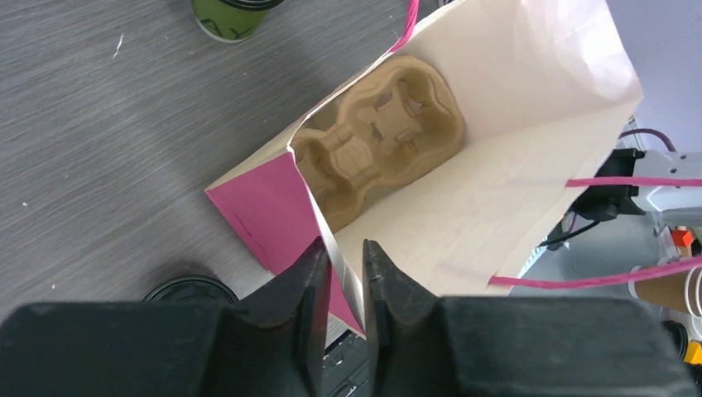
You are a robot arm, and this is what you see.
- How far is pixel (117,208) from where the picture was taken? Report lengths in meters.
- The camera is 0.325 meters from pixel (117,208).
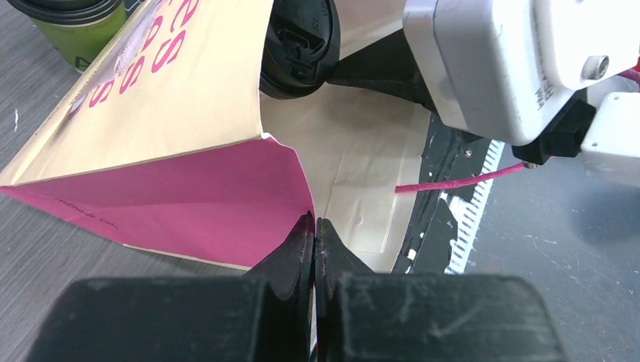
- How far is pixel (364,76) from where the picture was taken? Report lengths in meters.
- The camera is 0.203 meters from pixel (364,76).
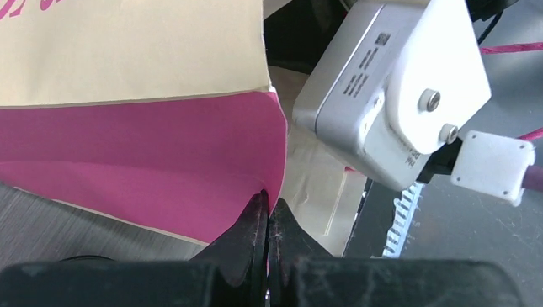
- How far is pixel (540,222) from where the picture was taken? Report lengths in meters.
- The camera is 0.509 meters from pixel (540,222).
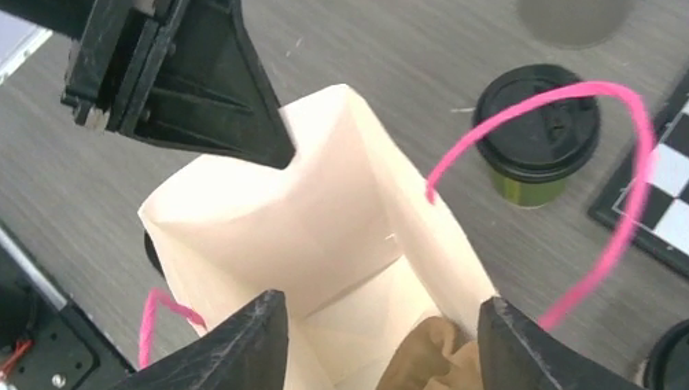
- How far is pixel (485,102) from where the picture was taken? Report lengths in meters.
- The camera is 0.429 meters from pixel (485,102).
